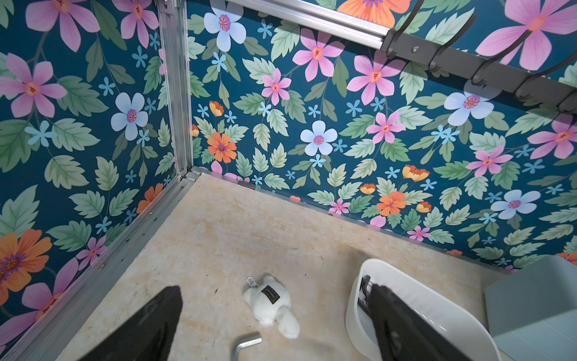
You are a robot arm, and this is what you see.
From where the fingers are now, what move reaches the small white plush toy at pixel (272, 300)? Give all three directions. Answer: 0.5 in to the left, then 9.1 in down, then 6.1 in forward
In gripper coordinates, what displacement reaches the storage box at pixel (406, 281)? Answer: 10.1 in to the right, then 10.5 in down, then 8.5 in forward
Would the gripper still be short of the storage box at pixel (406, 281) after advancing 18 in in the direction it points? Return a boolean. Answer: false
